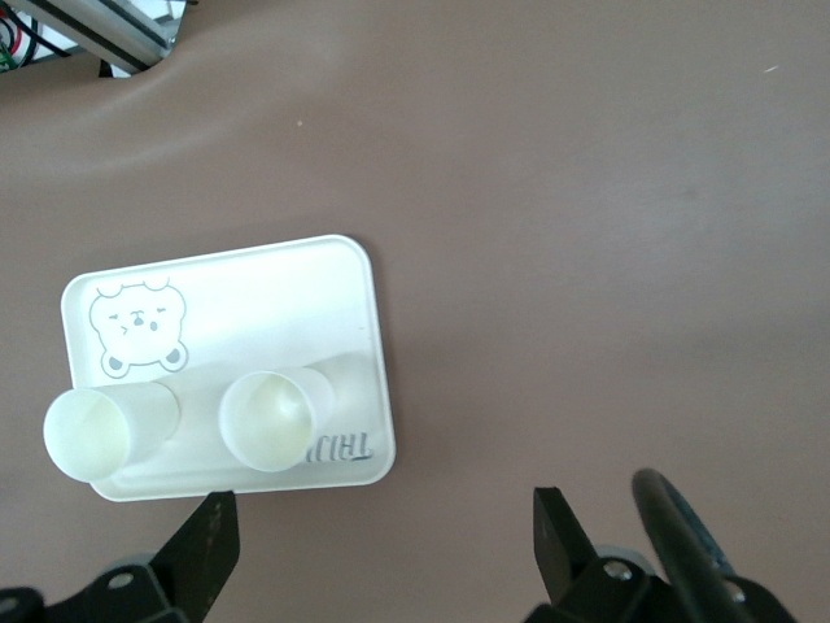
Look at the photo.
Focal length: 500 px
- Were the photo reflected across its vertical midline, where would the tray located at (228, 314) end up, left or right?
= right
- After a quarter turn to the left, which edge would the cup be closer to, the top or bottom?
= bottom
